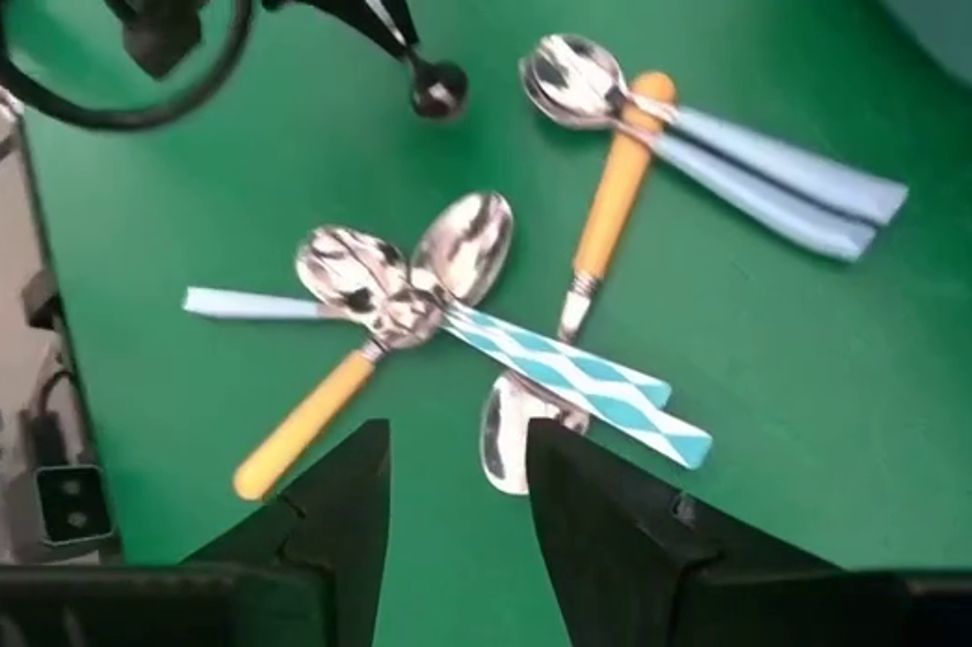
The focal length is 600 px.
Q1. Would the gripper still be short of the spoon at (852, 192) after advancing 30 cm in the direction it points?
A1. No

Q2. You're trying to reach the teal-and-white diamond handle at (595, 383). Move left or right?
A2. right

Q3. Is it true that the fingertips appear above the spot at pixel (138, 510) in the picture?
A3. Yes

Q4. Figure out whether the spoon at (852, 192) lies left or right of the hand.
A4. right

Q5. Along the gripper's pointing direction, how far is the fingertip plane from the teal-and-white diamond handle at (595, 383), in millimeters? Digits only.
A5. 122

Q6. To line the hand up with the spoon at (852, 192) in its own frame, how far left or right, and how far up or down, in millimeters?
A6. right 155 / up 30

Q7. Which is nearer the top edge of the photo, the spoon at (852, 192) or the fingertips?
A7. The spoon at (852, 192)

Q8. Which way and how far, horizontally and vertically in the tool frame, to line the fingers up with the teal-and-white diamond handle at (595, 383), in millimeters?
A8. right 66 / down 44

